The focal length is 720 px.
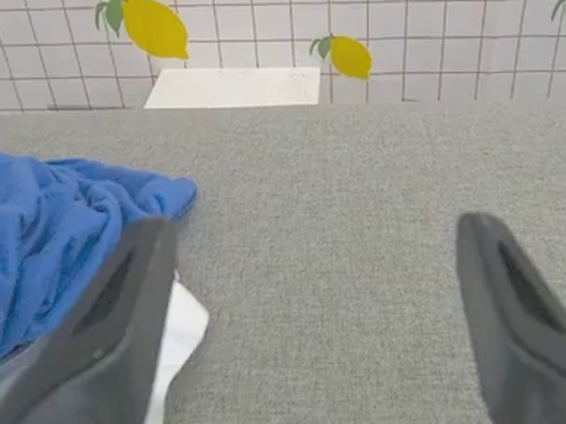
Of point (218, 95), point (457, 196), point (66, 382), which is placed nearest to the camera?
point (66, 382)

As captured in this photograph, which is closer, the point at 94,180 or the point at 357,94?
the point at 94,180

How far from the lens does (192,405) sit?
258 mm

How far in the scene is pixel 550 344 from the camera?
0.081 metres

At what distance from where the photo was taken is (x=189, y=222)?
1.129ft

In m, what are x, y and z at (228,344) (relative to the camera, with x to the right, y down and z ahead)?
(-0.021, 0.051, 0.280)

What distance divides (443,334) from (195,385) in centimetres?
9.7

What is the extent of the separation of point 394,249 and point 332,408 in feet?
0.294

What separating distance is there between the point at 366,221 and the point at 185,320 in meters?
0.108

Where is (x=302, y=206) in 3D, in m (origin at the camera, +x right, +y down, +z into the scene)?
(0.010, -0.003, 0.350)

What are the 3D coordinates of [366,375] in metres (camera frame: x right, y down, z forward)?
(0.031, 0.060, 0.264)

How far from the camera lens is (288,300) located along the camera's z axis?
0.297 metres

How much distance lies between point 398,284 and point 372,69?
2.254 feet

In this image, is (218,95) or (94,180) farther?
(218,95)

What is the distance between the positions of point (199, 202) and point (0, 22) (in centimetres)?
71.1

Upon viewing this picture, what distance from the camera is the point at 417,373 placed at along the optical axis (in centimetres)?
26.3

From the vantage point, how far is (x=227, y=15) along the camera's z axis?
35.85 inches

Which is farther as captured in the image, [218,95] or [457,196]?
[218,95]

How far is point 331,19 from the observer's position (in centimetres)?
90.7

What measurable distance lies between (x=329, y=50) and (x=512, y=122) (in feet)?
1.799

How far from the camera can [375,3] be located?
0.889 m

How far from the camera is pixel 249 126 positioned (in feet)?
1.394

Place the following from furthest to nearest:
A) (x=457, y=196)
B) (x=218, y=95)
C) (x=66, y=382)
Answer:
1. (x=218, y=95)
2. (x=457, y=196)
3. (x=66, y=382)
